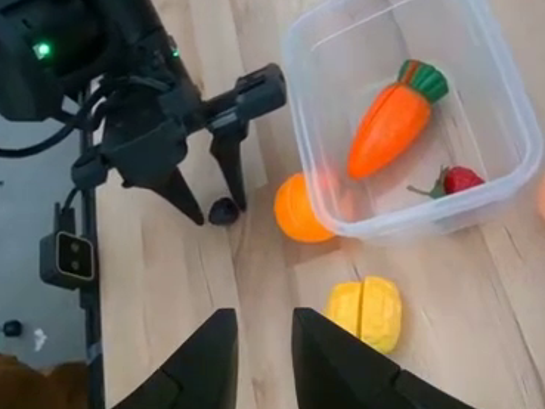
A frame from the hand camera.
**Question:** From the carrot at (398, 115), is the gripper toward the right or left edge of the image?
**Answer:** left

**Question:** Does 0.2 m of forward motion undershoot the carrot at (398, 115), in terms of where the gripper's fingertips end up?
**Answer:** yes

